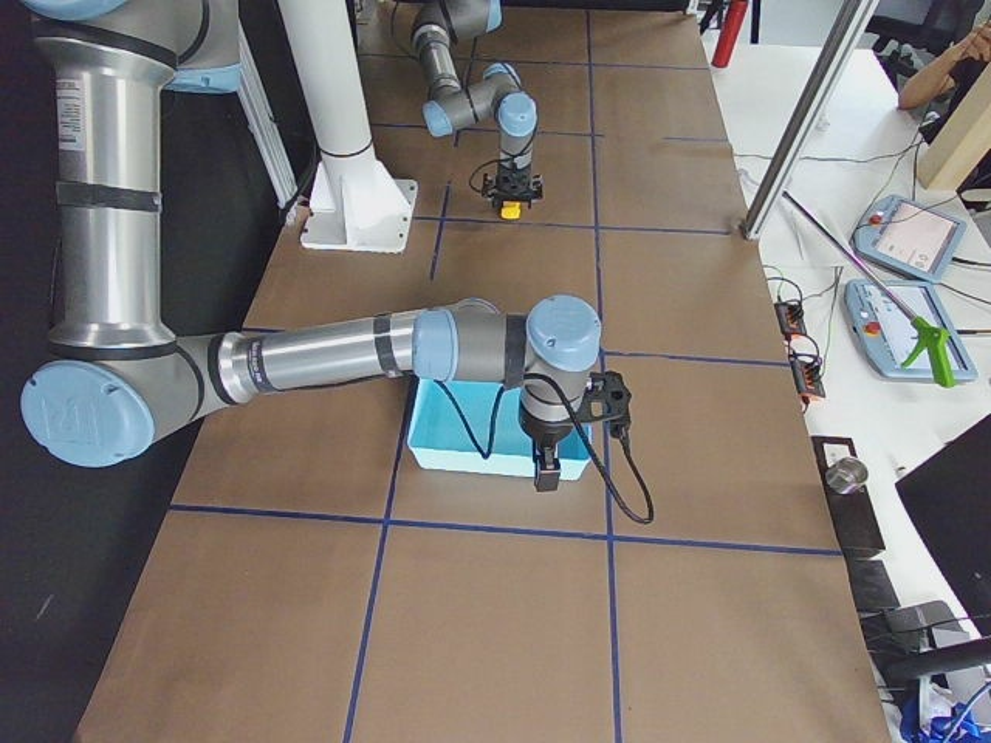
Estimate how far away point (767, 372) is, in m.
1.210
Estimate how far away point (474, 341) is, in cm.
58.1
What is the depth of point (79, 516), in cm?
94.3
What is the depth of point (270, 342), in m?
0.722
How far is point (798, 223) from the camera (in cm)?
162.0
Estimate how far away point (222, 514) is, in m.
1.030
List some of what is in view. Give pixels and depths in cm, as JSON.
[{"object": "small metal cup", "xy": [847, 474], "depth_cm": 109.1}, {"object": "black monitor edge", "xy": [946, 497], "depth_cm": 90.2}, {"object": "red fire extinguisher", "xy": [733, 22], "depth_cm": 200.2}, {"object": "aluminium frame post", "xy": [805, 123], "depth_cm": 117.4}, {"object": "orange black connector block", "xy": [807, 370], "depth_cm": 128.5}, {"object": "wooden board", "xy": [962, 140], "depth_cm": 159.7}]
